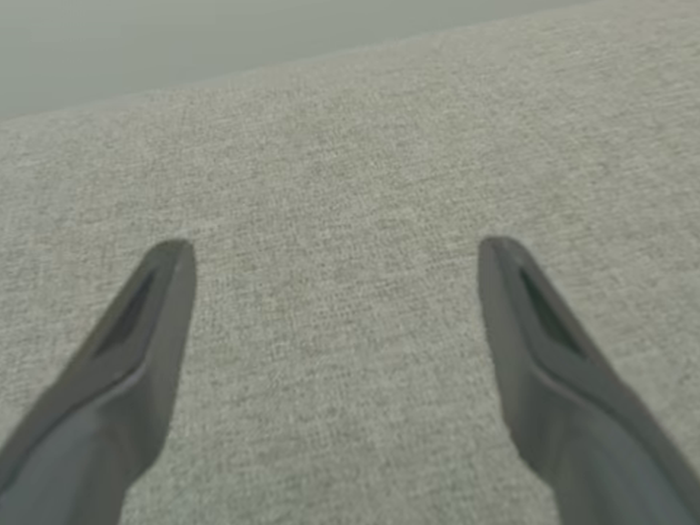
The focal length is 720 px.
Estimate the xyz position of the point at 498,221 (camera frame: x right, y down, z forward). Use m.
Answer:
(0.037, -0.011, 0.179)

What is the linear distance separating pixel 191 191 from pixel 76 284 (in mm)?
46

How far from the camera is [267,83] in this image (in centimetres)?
28.1

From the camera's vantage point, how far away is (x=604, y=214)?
17.6cm

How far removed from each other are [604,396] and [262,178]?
0.146 meters

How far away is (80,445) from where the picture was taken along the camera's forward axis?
0.071 metres

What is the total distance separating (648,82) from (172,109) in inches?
6.64

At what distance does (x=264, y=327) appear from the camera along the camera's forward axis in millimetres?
159

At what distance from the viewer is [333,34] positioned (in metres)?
0.520

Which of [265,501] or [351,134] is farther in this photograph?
[351,134]

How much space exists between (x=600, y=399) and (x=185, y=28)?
48.4 cm

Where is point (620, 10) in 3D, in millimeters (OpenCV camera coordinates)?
(113, -106, 294)

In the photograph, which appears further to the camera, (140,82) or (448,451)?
(140,82)

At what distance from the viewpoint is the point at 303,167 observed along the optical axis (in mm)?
209

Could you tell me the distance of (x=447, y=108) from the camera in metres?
0.229

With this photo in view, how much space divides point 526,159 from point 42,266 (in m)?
0.135

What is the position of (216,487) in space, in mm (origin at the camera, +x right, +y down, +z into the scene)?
(-25, 41, 131)

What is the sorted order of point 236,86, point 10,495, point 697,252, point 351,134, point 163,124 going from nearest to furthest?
point 10,495
point 697,252
point 351,134
point 163,124
point 236,86

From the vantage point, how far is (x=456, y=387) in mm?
141

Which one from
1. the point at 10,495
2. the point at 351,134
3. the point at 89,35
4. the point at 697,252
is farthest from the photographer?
the point at 89,35

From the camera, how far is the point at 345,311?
0.527ft

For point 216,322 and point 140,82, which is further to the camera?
point 140,82

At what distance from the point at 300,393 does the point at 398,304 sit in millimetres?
31
